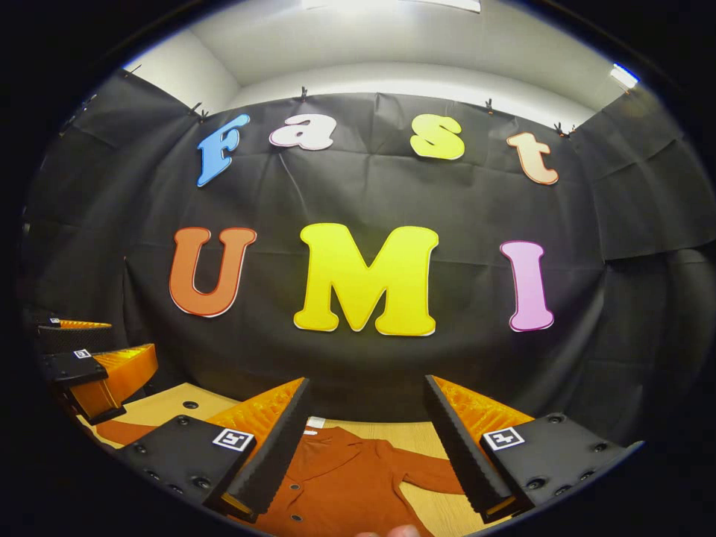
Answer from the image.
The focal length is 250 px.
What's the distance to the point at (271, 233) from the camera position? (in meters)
Roughly 0.62 meters from the viewpoint.

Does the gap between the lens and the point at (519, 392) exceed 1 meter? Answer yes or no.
No

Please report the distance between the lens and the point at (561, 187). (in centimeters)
Its depth is about 61 centimeters.

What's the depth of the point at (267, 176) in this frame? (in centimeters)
65 centimeters.

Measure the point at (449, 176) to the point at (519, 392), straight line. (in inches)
Around 32 inches.

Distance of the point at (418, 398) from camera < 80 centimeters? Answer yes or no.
Yes

